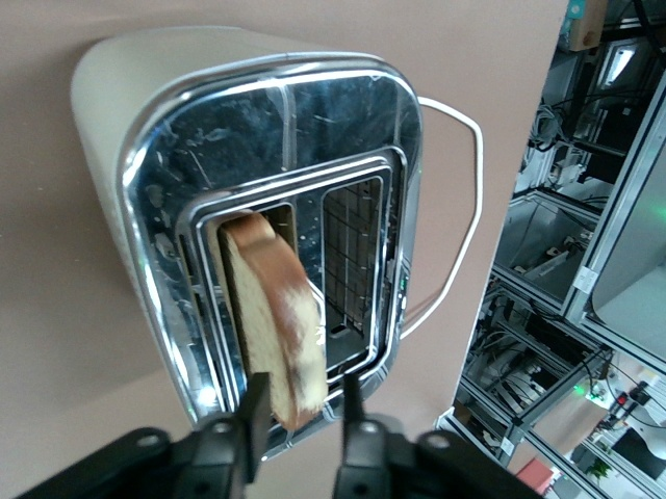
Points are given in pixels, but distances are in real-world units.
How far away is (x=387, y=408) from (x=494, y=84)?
22.46 inches

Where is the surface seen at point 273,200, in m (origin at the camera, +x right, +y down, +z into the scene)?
(-0.027, -0.022, 0.173)

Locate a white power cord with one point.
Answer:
[480, 177]

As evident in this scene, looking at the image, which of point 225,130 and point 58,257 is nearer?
point 225,130

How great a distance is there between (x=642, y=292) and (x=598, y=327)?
26.7cm

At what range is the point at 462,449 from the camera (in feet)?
0.346

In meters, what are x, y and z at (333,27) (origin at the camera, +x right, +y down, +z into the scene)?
(-0.002, -0.192, 0.343)

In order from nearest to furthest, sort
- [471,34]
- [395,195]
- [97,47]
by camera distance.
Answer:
[395,195], [97,47], [471,34]

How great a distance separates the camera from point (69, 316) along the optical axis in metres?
0.328

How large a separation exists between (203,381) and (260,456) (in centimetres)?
7.8

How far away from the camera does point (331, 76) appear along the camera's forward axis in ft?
0.535

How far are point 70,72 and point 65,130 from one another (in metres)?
0.038

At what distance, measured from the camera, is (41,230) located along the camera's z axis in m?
0.287

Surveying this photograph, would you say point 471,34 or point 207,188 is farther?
point 471,34

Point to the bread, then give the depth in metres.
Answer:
(277, 323), 0.159 metres

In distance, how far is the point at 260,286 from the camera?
15.7 centimetres

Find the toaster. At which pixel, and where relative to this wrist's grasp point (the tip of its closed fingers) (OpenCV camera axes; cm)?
(136, 114), offset (-5.8, -10.7, -2.5)

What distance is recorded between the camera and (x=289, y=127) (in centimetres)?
16.1

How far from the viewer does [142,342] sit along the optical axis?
0.380m

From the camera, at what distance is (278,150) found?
0.163 meters
